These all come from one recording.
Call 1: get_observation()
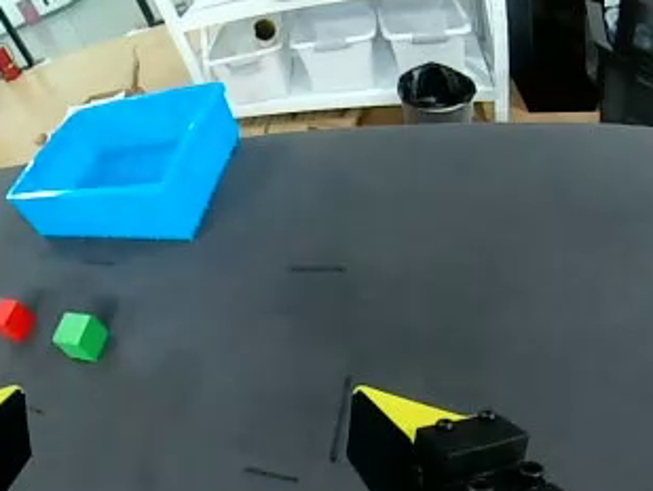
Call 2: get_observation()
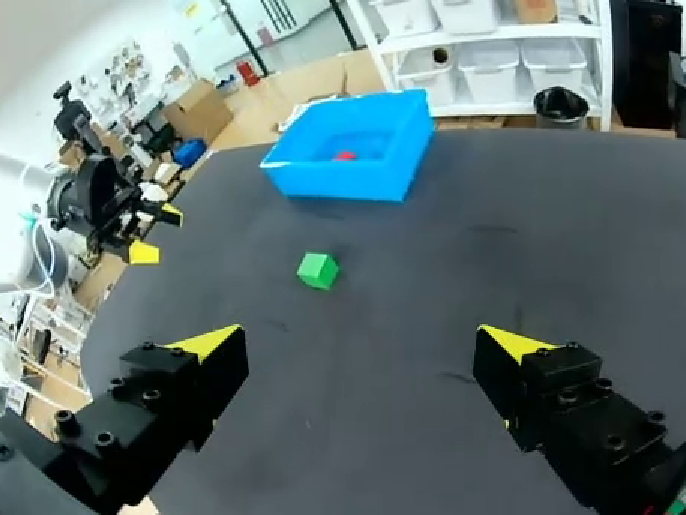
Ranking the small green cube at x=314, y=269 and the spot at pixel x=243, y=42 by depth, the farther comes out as the spot at pixel x=243, y=42.
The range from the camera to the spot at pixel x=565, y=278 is 24.0 centimeters.
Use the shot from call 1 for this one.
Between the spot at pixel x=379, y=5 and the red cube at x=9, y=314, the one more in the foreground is the red cube at x=9, y=314.
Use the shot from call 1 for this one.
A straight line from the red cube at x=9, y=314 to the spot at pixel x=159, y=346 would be 16.5 centimeters long.
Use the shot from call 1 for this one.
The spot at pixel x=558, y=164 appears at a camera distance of 36.8 centimeters.
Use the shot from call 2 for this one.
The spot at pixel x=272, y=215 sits 49.7 centimeters from the camera.
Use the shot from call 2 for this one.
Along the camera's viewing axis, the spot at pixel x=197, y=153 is 295.7 centimeters out.
